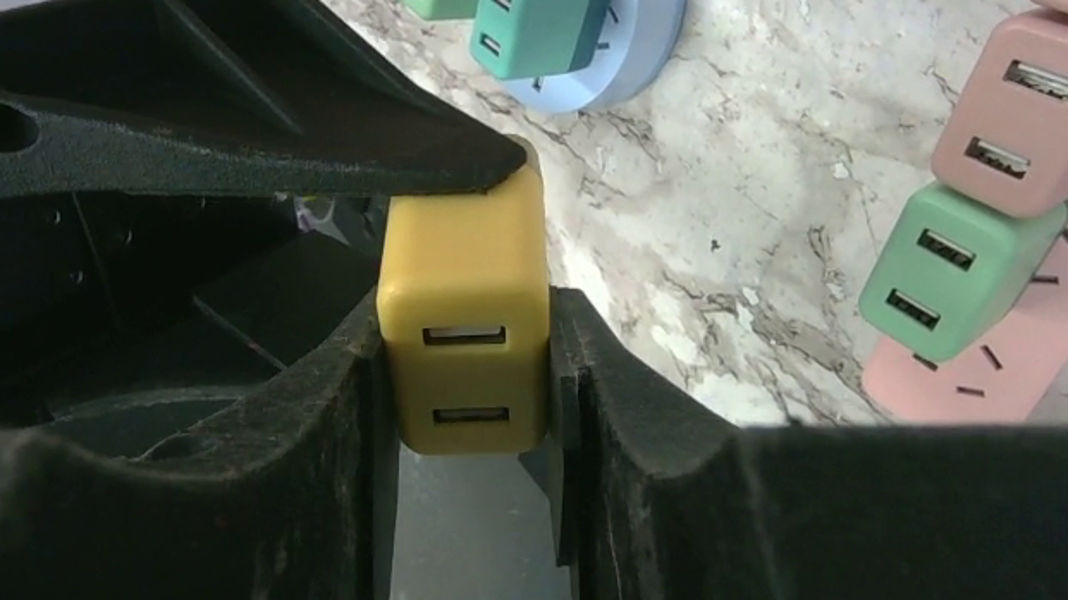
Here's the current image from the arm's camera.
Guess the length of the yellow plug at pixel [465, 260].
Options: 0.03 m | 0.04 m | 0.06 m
0.04 m
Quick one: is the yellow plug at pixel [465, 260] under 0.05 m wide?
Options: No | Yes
Yes
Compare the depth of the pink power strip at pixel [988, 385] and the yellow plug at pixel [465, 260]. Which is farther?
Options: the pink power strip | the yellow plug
the pink power strip
